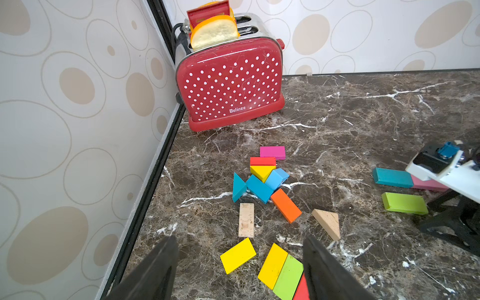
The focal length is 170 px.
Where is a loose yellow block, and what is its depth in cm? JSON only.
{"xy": [237, 256], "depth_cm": 30.0}
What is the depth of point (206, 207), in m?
0.37
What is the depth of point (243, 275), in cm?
29.7
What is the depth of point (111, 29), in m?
0.37
